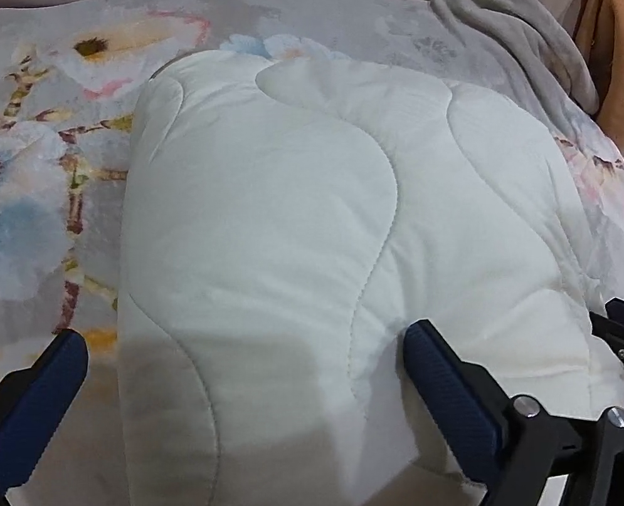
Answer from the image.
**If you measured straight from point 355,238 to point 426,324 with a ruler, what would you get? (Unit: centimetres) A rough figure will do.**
Around 4cm, point to point.

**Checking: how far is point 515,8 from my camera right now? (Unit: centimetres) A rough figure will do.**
The camera is 49cm from point 515,8.

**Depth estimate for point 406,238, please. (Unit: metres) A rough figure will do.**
Roughly 0.13m from the viewpoint.

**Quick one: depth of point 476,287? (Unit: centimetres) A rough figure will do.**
Its depth is about 13cm.

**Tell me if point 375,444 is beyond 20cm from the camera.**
no

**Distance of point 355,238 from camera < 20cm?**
yes

